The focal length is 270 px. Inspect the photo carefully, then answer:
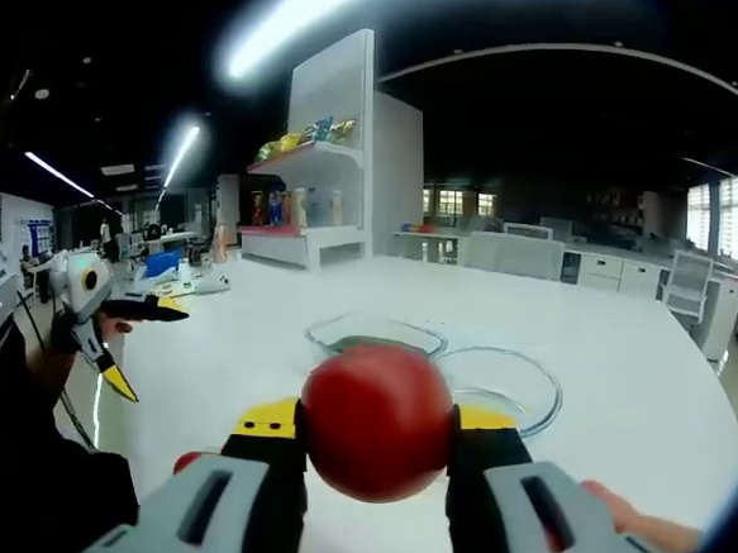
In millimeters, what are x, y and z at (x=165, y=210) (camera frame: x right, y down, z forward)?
(-5222, -1655, 5218)

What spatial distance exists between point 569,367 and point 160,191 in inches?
303.44

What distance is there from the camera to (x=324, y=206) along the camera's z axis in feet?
4.380

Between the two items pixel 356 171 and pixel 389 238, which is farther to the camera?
pixel 389 238

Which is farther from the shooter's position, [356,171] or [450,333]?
[356,171]

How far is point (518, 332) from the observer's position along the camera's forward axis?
1.616ft

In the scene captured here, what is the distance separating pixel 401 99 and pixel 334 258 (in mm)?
3016

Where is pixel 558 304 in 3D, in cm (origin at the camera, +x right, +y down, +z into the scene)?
(54.8, 8.3, 63.0)

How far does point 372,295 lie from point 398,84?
3.312m

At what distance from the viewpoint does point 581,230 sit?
2.697 m

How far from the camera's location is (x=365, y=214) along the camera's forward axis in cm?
129.2

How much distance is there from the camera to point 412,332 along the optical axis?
1.342ft

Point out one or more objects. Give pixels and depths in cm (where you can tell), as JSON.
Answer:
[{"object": "tall shelf", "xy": [319, 158], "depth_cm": 117.1}, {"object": "rectangular container", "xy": [376, 338]}, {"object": "round bowl", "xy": [503, 386], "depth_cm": 29.8}]

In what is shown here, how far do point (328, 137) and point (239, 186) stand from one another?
6335 millimetres

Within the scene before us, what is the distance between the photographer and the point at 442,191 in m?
3.842

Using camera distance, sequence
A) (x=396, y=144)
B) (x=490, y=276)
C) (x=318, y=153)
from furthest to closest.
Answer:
(x=396, y=144) → (x=318, y=153) → (x=490, y=276)

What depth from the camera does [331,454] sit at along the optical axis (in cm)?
7.4

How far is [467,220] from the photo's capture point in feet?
12.210
